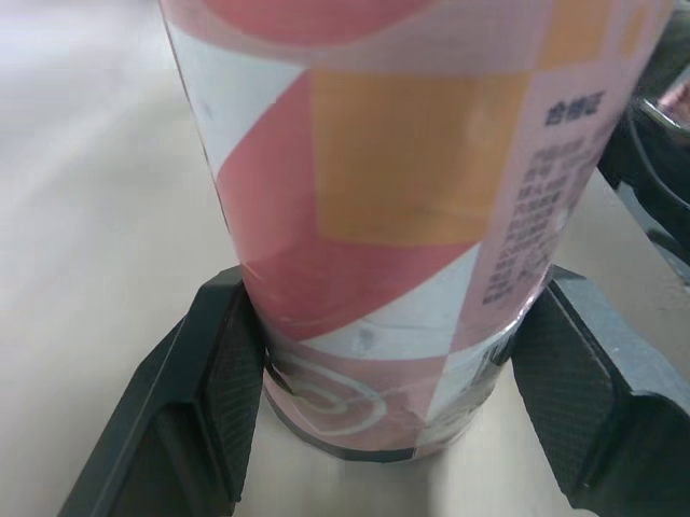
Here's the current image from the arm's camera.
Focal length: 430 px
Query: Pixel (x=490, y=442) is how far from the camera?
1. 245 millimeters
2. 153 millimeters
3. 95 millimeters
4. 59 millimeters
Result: 3.
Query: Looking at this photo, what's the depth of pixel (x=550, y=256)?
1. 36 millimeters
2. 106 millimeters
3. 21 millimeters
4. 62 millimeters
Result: 4.
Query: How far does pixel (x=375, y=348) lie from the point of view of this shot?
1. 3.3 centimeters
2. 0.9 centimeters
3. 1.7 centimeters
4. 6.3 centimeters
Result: 4.
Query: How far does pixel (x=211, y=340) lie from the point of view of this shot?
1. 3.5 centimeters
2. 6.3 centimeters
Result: 2.
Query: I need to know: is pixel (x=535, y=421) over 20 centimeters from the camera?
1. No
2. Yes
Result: 1.
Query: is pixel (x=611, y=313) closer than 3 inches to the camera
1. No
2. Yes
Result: 2.
